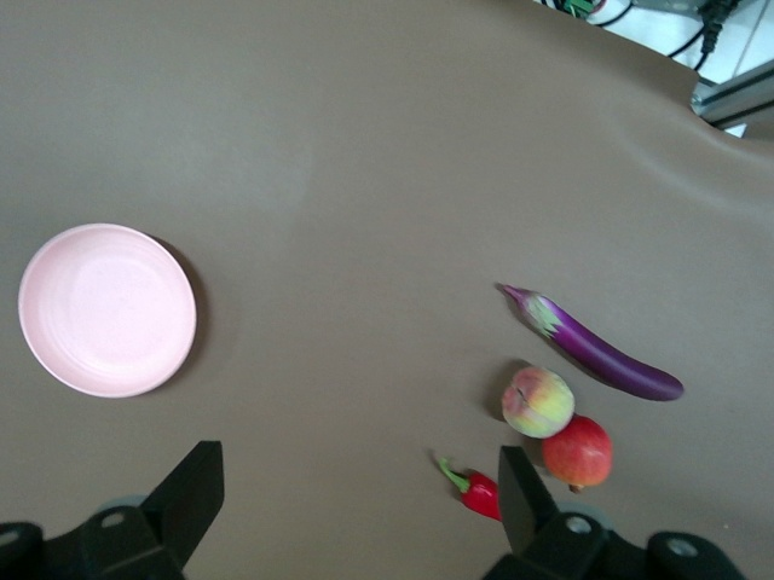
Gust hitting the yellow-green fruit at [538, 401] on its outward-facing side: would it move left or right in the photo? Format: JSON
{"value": "left"}
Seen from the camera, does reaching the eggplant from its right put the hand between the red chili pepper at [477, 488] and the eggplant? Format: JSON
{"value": "no"}
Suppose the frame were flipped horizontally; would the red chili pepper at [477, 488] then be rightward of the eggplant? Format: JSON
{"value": "yes"}
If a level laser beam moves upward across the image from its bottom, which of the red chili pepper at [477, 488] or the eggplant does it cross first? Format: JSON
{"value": "the red chili pepper"}
